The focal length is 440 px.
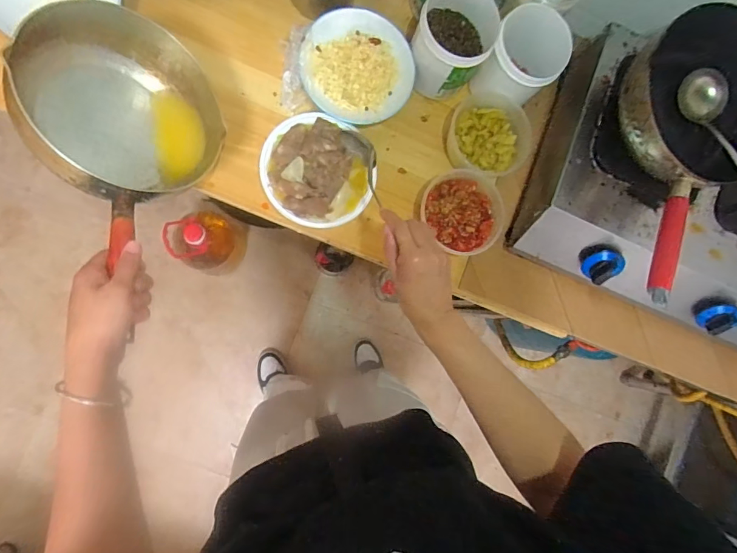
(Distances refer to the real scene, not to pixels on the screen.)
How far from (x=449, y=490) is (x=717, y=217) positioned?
626mm

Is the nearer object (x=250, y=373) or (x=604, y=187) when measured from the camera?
(x=604, y=187)

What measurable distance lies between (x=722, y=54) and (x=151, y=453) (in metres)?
1.502

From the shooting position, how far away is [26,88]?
0.471m

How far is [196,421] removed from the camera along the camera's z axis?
4.245 ft

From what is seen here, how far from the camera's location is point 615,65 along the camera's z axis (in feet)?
2.152

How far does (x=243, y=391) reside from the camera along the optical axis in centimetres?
135.2

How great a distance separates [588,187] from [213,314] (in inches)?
42.15

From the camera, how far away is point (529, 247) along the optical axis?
67.7cm

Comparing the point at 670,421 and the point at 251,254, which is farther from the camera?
the point at 670,421

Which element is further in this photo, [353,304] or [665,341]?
[353,304]

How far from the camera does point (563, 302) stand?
739mm

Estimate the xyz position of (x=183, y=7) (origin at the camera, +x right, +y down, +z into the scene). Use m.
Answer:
(-0.281, -0.406, 0.688)

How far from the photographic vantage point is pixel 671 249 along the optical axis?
1.739 feet

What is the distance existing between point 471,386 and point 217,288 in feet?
3.396

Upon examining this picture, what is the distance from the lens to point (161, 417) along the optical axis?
1.275 metres

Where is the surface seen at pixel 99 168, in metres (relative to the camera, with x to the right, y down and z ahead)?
(-0.305, -0.122, 0.507)

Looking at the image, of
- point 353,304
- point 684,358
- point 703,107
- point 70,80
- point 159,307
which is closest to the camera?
point 70,80

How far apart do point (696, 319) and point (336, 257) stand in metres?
0.802

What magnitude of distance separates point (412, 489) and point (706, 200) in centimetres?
61.4

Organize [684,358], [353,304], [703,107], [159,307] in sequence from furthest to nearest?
[353,304] → [159,307] → [684,358] → [703,107]

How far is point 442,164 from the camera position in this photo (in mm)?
721

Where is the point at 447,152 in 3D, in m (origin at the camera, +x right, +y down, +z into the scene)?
(0.126, -0.198, 0.719)
